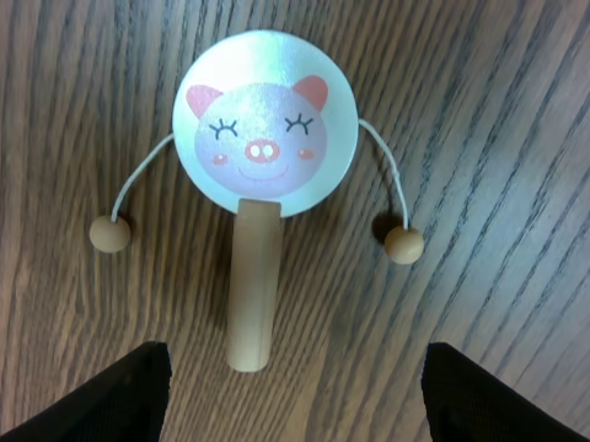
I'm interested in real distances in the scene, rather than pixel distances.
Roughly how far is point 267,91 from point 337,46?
2.3 centimetres

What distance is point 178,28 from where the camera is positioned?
0.353ft

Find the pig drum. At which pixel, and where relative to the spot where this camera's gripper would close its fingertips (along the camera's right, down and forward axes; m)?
(266, 129), offset (-0.006, -0.059, 0.013)

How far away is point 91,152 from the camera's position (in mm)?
122

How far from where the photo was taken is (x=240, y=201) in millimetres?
115

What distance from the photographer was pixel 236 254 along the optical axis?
0.120 m

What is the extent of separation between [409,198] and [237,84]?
0.062 meters

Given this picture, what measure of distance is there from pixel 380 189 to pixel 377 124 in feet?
0.066

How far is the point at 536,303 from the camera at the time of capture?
139mm

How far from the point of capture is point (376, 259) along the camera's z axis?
13.4 centimetres

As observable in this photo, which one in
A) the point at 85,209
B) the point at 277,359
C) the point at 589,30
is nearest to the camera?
the point at 589,30

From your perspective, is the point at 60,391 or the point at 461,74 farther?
the point at 60,391

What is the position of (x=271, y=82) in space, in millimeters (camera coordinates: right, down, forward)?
(-6, -36, 104)

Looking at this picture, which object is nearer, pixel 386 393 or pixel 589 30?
pixel 589 30

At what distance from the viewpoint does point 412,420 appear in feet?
0.534

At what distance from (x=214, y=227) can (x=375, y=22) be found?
0.077m

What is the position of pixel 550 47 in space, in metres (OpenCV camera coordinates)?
(0.069, -0.047, 0.107)

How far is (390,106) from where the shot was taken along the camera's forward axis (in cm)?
11.4
